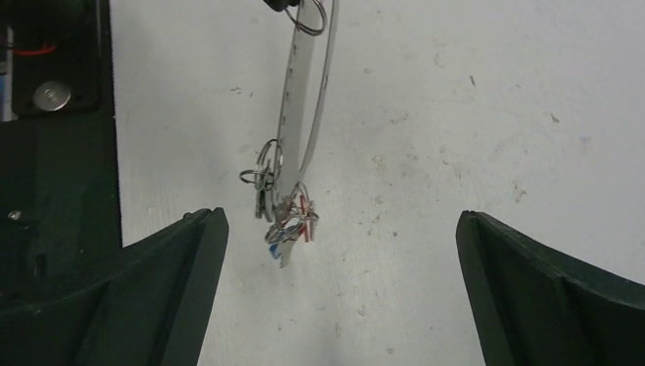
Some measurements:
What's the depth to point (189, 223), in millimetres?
130
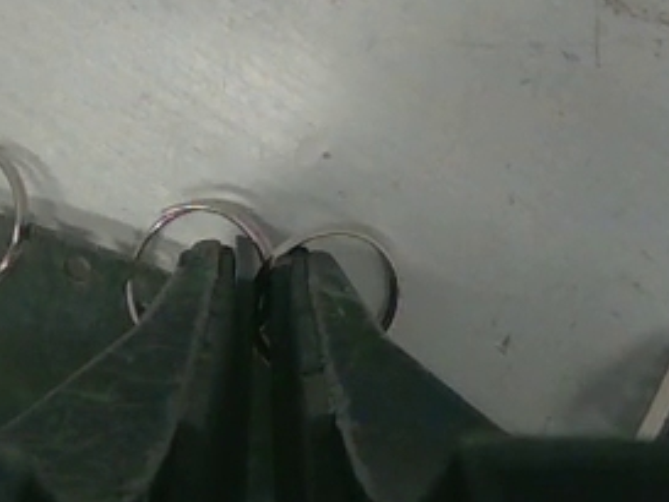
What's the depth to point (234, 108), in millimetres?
152
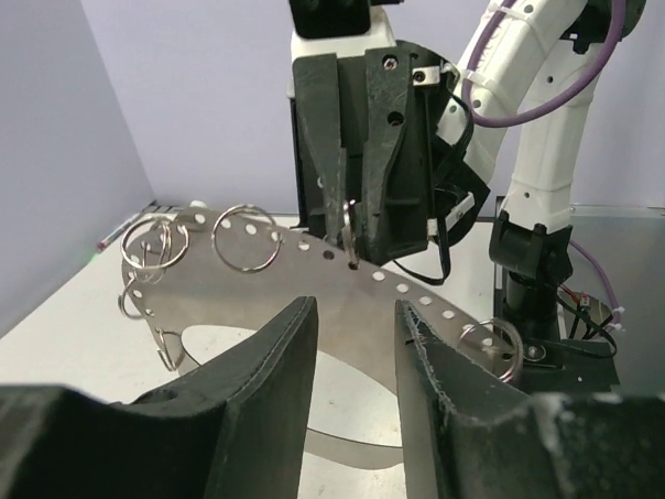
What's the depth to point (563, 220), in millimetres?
503
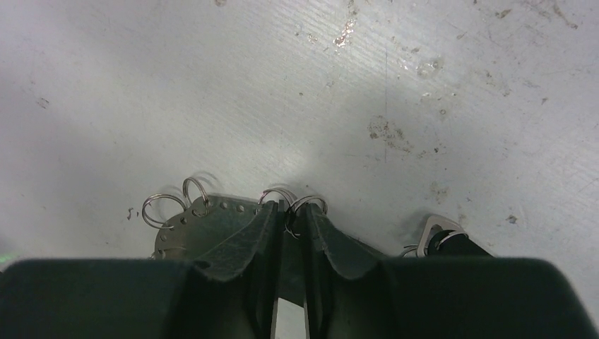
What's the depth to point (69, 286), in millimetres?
32
